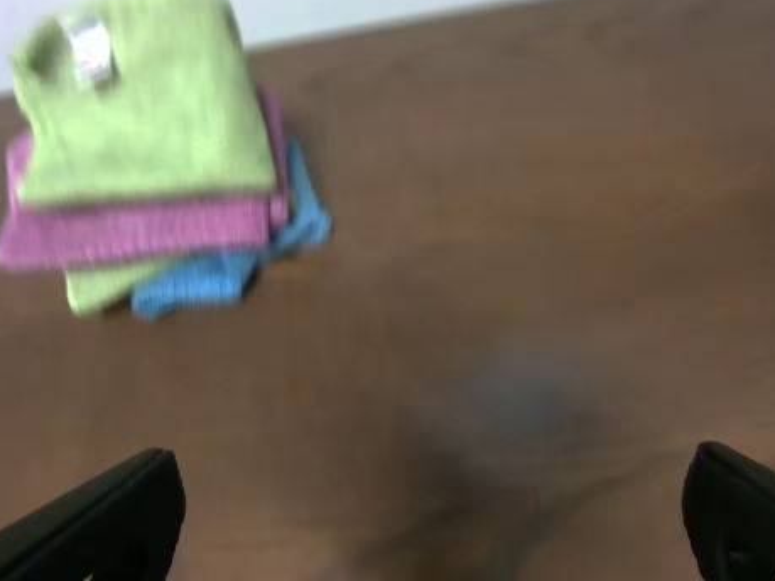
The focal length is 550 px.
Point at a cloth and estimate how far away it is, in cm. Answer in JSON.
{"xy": [146, 135], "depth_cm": 31.7}
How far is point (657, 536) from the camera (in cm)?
26.2
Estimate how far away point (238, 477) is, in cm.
30.1
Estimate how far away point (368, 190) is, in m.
0.438
